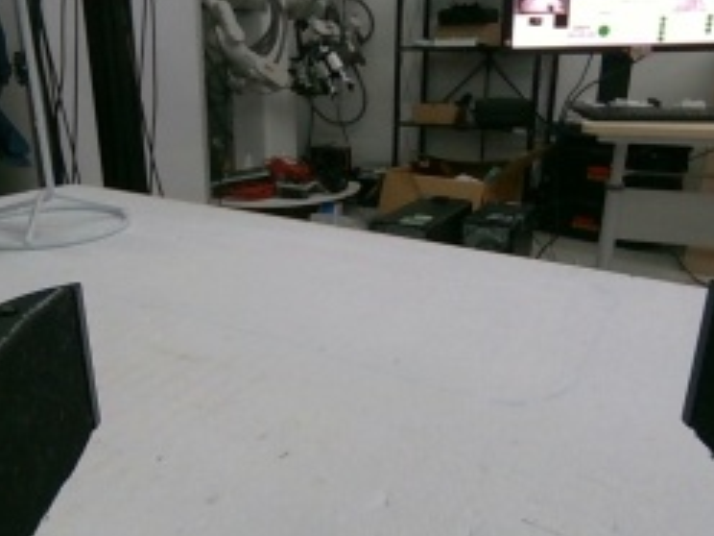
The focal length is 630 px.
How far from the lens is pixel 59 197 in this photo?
63.7 cm

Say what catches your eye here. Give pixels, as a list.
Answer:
- rack [38, 223]

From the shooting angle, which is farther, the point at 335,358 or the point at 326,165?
the point at 326,165

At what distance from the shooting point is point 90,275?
0.41 m

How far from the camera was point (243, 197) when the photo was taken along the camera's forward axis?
9.623ft

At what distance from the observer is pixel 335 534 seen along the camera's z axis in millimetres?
186

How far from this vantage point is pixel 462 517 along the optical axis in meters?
0.19

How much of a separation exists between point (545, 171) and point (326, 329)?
260.2cm

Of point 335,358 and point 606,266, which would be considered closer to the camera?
point 335,358

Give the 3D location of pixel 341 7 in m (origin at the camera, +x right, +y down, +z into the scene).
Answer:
(-0.087, -1.366, 3.303)

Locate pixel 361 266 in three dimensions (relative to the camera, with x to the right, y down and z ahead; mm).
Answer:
(2, -1, 427)

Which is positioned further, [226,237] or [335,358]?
[226,237]

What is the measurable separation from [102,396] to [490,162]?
273.3 centimetres

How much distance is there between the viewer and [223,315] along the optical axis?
344mm

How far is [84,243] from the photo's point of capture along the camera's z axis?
47.9 cm

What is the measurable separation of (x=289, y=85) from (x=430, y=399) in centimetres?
277.0

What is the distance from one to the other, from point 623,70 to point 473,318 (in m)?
1.58

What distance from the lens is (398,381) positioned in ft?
0.91
